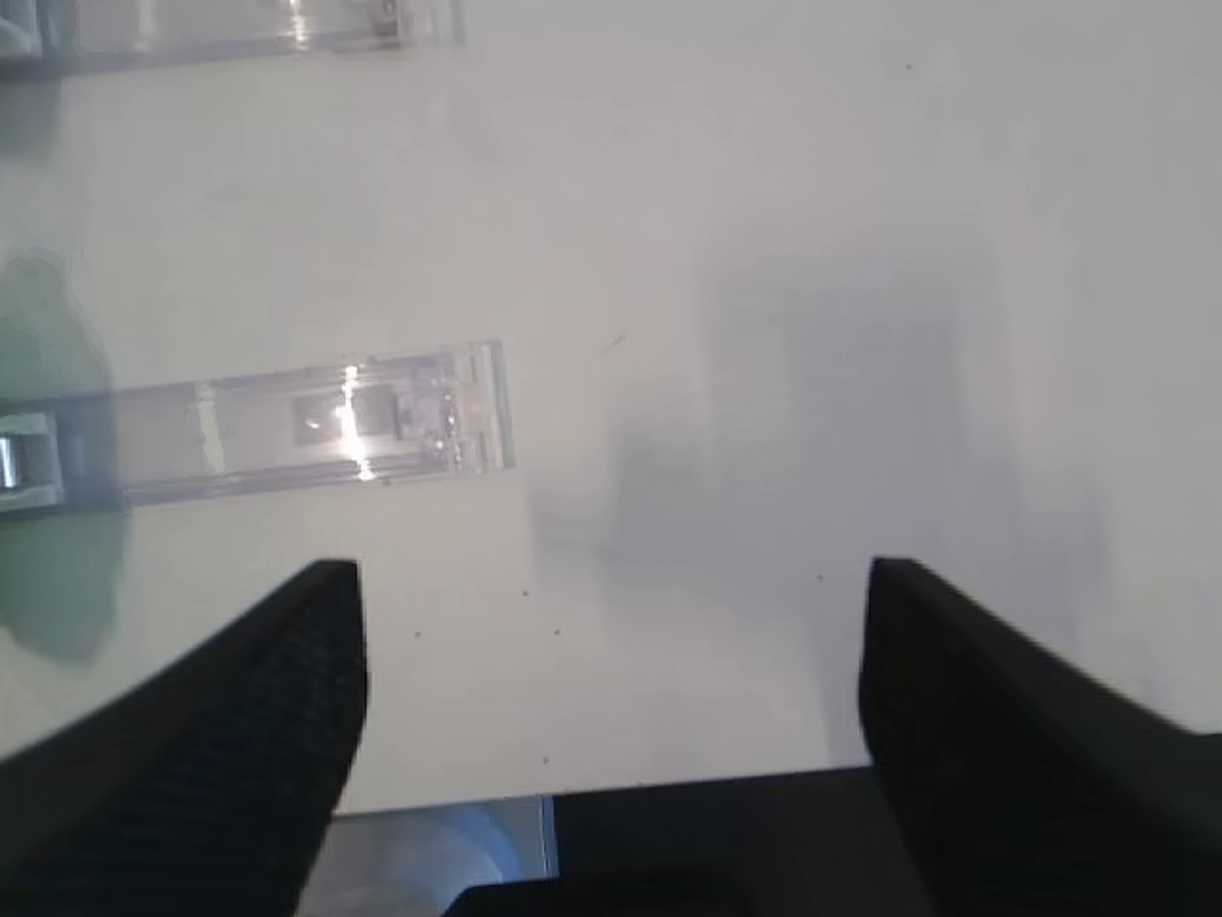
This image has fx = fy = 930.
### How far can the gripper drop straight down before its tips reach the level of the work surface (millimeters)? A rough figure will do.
154mm

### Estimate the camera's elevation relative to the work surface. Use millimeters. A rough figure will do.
276mm

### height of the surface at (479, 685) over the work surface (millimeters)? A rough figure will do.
0mm

